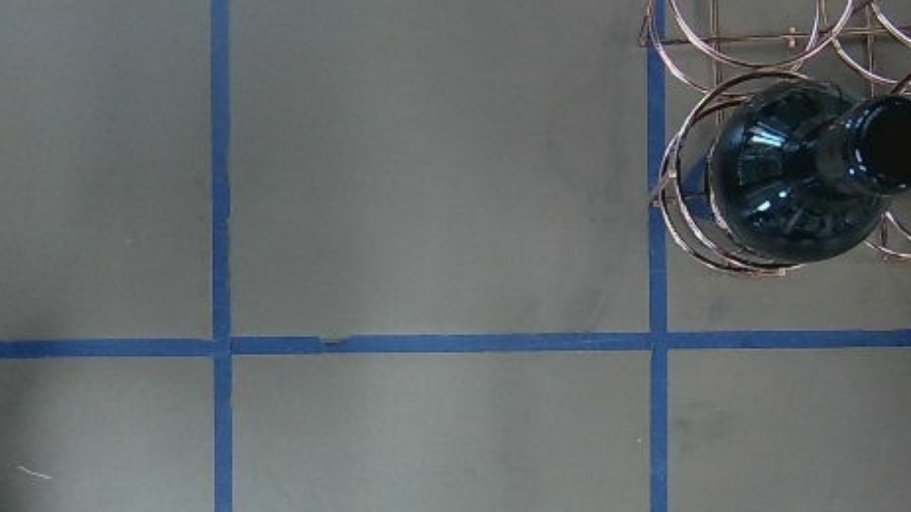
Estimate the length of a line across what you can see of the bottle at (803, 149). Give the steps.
Physical span ~ 6.7 cm
Endpoints: (749, 99), (878, 218)
Span in pixels = sqrt((878 - 749)**2 + (218 - 99)**2) = 176 px
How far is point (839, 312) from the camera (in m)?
0.515
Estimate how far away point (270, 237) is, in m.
0.509
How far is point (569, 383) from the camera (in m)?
0.513
